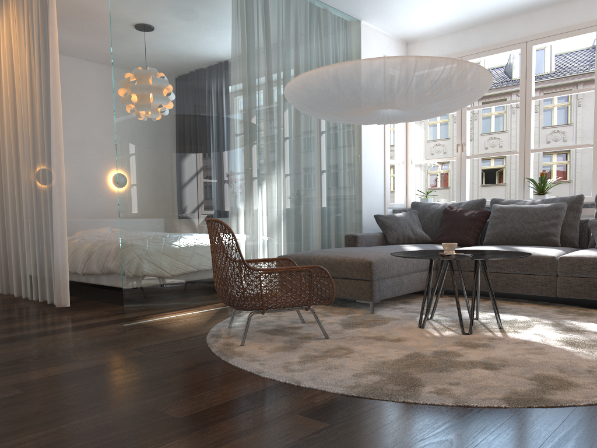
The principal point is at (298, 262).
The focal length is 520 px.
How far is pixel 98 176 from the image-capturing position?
6.79 m

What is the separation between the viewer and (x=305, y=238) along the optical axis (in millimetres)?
4916

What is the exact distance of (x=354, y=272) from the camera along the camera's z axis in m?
3.81

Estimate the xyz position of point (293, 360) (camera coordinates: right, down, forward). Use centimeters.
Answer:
(-2, 48, 255)

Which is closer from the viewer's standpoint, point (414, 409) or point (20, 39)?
point (414, 409)

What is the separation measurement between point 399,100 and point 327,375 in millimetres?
1945

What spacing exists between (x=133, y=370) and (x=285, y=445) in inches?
44.7

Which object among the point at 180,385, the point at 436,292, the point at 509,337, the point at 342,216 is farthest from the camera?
the point at 342,216

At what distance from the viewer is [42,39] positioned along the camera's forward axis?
4.01m

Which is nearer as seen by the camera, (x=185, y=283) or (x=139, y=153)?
(x=139, y=153)

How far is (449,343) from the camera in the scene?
2.82 metres

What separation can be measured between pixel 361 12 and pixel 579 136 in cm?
5723

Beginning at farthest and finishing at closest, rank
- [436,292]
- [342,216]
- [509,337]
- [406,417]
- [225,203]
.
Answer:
[342,216], [436,292], [225,203], [509,337], [406,417]

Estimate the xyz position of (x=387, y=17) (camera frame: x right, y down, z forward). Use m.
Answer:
(0.93, -2.55, 5.38)

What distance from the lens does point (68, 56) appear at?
6.42 metres

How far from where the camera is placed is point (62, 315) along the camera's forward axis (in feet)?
13.0

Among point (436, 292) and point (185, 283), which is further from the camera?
point (436, 292)

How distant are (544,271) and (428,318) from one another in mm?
1086

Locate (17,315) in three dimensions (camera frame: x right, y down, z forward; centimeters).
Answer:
(-217, 41, 399)

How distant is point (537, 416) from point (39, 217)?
161 inches

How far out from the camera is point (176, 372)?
7.88 ft

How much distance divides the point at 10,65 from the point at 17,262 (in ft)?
5.63

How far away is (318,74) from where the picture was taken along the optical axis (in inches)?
127
